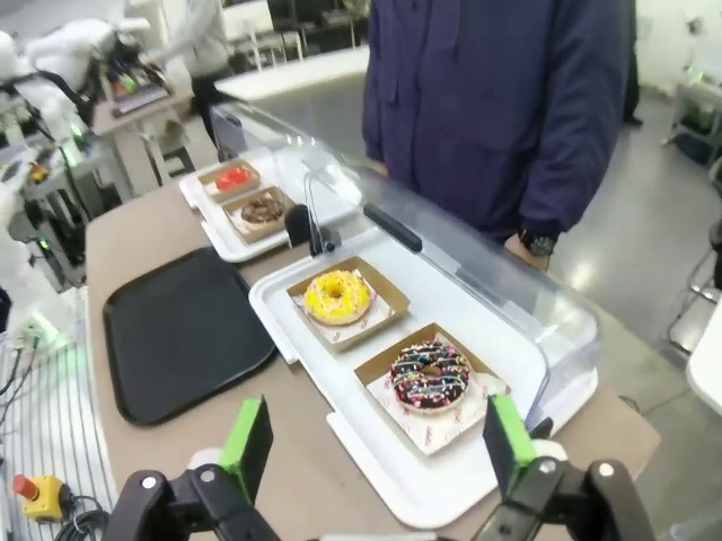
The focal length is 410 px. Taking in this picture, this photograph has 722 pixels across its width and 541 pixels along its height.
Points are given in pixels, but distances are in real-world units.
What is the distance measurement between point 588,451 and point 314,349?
1.228ft

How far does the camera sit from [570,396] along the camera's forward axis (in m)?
0.421

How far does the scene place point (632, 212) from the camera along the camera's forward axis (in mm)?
2118

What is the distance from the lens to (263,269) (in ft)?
2.280

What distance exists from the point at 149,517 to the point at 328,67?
2183mm

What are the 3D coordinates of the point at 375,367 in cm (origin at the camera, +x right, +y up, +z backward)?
(1.6, -10.9, -49.0)

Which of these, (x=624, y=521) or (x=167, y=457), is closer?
(x=624, y=521)

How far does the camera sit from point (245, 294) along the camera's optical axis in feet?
2.126

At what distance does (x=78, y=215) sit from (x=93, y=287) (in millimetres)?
2095

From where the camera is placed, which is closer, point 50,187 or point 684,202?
point 50,187

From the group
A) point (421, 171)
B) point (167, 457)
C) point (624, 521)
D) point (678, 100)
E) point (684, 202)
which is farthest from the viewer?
point (678, 100)

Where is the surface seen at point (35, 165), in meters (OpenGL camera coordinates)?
(-1.955, 0.684, -1.805)

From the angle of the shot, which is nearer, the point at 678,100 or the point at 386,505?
the point at 386,505

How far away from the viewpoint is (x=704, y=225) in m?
1.950

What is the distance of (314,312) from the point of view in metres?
0.563

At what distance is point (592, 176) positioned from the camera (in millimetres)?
486

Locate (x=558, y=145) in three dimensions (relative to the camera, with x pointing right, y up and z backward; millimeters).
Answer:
(262, 177, -476)

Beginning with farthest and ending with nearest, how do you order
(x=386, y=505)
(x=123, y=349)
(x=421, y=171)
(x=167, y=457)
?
(x=421, y=171) → (x=123, y=349) → (x=167, y=457) → (x=386, y=505)

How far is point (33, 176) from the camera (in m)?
1.676

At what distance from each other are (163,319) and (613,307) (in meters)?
1.769

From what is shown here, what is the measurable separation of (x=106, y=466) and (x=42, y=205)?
1.953 m

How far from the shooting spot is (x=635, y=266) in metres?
1.765

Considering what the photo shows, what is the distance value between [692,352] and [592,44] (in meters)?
1.499
